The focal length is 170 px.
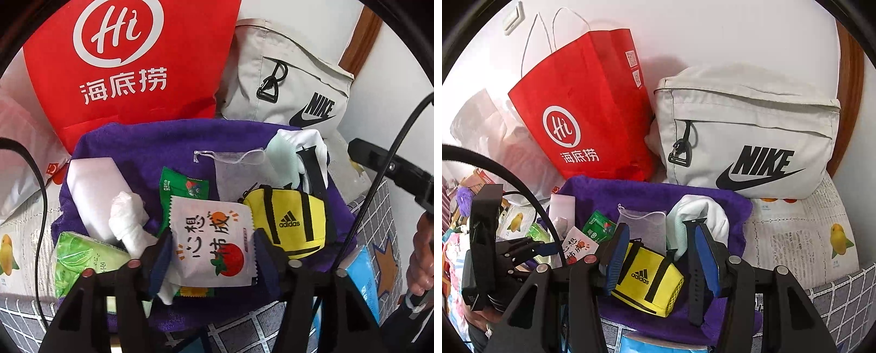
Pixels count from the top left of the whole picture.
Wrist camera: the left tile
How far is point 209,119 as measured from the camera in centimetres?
20.0

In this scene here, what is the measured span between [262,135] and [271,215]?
0.410 ft

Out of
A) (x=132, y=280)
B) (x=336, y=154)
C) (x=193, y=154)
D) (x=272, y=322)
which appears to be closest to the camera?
(x=132, y=280)

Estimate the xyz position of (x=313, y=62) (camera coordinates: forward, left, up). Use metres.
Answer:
(0.177, -0.163, 0.206)

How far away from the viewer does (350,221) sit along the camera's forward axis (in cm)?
16.8

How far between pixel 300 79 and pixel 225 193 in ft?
0.666

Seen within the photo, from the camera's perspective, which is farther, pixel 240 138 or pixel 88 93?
pixel 240 138

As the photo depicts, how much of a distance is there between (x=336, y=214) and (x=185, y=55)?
0.265 m

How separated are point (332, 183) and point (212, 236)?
200 millimetres

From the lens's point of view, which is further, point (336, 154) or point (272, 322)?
point (336, 154)

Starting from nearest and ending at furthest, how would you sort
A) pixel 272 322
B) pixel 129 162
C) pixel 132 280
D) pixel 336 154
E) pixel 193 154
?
pixel 132 280 → pixel 272 322 → pixel 129 162 → pixel 193 154 → pixel 336 154

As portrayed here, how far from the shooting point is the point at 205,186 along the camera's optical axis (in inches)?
7.36

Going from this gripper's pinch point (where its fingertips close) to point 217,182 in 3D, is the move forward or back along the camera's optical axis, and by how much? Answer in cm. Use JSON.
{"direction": "forward", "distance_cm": 4.3}

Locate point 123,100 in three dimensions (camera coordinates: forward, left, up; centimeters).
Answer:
(14.4, 9.9, 9.6)

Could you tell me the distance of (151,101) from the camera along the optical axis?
0.524 feet

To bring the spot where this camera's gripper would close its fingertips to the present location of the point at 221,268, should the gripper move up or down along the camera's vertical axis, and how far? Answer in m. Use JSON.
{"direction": "down", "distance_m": 0.020}

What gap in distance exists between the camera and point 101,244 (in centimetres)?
9.1

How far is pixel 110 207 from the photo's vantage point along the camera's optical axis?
11.1 cm

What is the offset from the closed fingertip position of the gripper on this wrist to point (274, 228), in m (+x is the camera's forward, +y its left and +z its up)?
(0.023, -0.059, -0.004)

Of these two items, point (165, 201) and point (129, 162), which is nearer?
point (165, 201)

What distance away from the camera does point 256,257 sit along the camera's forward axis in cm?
10.7

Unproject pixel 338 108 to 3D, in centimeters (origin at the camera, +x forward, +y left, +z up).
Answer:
(24.9, -26.4, 17.0)

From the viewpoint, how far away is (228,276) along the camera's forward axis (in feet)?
0.342

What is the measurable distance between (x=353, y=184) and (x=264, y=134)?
0.238m

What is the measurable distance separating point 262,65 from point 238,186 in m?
0.170

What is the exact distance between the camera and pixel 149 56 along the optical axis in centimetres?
11.2

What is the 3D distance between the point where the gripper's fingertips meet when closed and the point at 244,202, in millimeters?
45
